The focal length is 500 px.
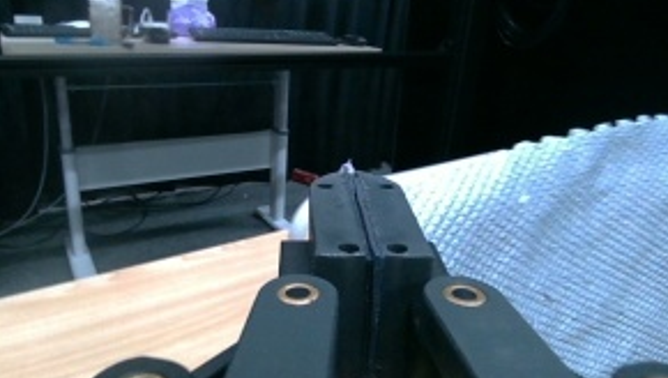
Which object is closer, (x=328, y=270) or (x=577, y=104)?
(x=328, y=270)

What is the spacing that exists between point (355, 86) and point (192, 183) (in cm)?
94.3

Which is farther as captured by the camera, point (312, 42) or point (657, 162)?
point (312, 42)

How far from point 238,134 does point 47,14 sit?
2.474ft

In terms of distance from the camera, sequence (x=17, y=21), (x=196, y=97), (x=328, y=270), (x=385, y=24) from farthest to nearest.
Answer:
1. (x=385, y=24)
2. (x=196, y=97)
3. (x=17, y=21)
4. (x=328, y=270)

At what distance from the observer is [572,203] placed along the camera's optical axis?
7.41 inches

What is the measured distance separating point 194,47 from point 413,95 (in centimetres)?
68.8

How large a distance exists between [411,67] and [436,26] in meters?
0.161

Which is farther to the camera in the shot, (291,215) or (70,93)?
(291,215)

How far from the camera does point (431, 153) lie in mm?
1625

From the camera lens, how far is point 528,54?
1.481 m

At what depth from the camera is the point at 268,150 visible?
1.909m

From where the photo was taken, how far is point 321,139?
249.9 cm

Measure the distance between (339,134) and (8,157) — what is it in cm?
147.8

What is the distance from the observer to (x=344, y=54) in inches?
50.26

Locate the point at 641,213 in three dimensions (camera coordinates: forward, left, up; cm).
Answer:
(19.6, -11.6, -0.9)

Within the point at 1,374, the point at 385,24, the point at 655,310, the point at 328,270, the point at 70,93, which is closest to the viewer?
the point at 328,270

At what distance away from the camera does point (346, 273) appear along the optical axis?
0.266 ft

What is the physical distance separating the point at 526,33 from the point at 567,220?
1.417m

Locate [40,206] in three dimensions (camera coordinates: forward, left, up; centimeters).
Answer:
(178.8, 109.5, -6.4)

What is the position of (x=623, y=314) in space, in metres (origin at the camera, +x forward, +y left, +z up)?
(0.199, -0.111, -0.048)

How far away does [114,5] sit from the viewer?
43.92 inches

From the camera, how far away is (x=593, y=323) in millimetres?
195
